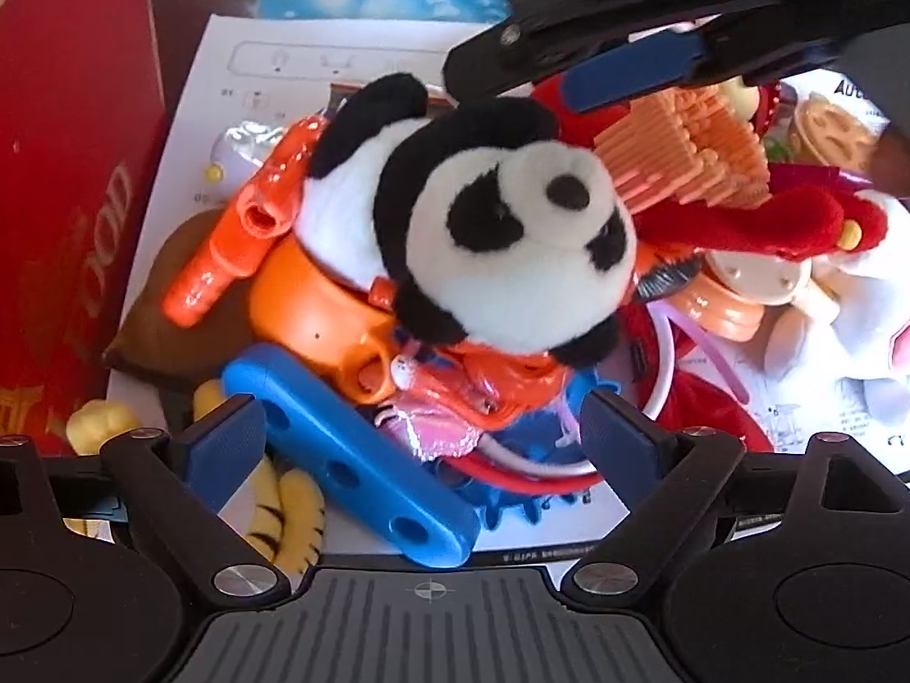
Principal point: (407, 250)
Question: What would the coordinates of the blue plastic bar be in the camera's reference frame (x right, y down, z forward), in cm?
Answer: (-2.9, 8.7, 24.0)

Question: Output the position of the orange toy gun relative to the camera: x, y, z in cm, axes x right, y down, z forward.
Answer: (-7.8, -0.7, 24.7)

